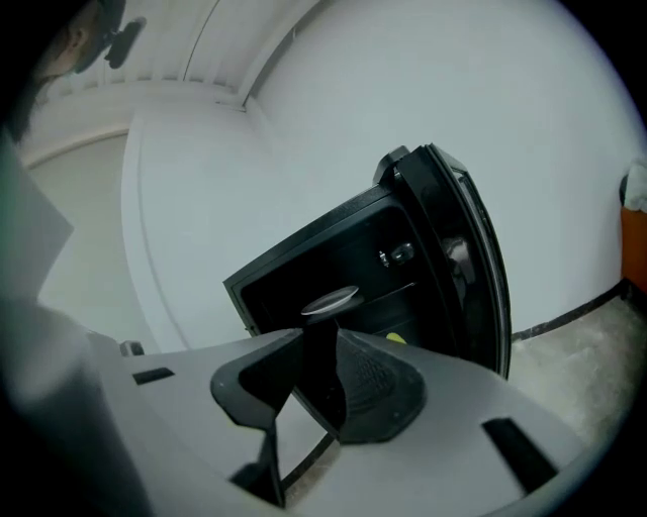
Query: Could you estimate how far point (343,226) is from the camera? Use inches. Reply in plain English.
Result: Point (343,226) lies at roughly 8.1 inches from the camera.
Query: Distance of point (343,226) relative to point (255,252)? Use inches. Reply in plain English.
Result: Point (255,252) and point (343,226) sit about 26.5 inches from each other.
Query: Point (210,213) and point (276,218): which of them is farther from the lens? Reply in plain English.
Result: Looking at point (210,213) and point (276,218), the one further back is point (276,218).
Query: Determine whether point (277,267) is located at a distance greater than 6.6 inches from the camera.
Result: yes
